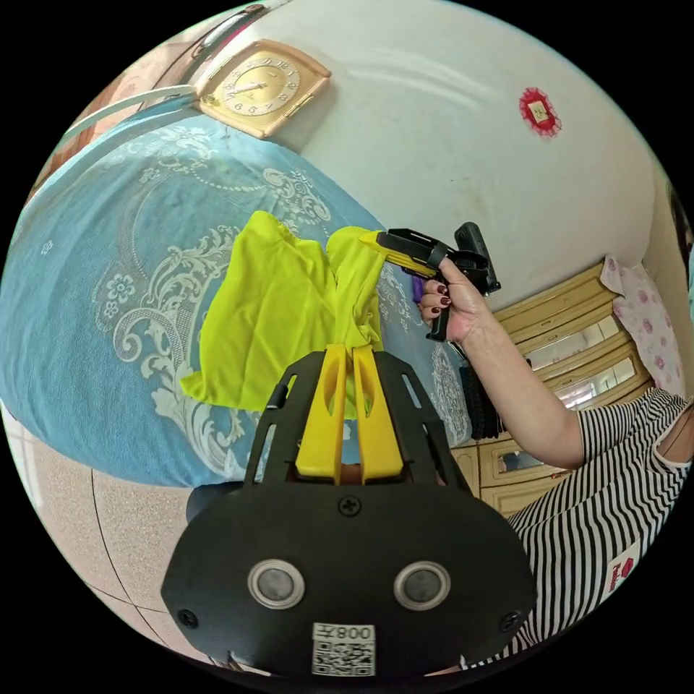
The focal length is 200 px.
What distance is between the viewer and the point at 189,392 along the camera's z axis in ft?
0.594

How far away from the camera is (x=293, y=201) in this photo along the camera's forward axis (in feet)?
1.573

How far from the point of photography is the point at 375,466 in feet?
0.206

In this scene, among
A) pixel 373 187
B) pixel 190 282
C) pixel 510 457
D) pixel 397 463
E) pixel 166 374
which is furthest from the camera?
pixel 510 457

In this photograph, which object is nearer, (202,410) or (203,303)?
(202,410)

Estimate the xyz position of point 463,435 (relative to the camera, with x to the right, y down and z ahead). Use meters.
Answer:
(0.535, 0.384, 0.814)

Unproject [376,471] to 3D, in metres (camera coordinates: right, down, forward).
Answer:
(0.009, 0.040, 0.062)

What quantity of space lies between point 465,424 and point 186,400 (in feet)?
3.577

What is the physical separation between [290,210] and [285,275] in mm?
281

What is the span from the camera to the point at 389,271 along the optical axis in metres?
0.792

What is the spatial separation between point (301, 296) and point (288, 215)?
287 mm

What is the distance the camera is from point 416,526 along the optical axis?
4.1cm

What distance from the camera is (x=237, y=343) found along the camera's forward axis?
0.775 ft

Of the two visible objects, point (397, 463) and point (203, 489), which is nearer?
point (397, 463)

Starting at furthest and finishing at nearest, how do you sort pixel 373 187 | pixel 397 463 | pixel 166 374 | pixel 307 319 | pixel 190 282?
pixel 373 187 > pixel 307 319 > pixel 190 282 > pixel 166 374 > pixel 397 463

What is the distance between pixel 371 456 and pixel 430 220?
125.5 centimetres

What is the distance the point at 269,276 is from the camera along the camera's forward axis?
0.306 meters

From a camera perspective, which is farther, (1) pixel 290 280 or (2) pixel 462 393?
(2) pixel 462 393

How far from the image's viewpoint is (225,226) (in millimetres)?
298

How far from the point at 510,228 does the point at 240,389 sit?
5.258ft

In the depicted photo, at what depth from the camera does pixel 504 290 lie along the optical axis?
57.13 inches

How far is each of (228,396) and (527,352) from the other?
2.106 m

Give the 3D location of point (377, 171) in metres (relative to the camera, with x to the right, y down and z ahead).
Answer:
(0.132, -0.832, 0.708)
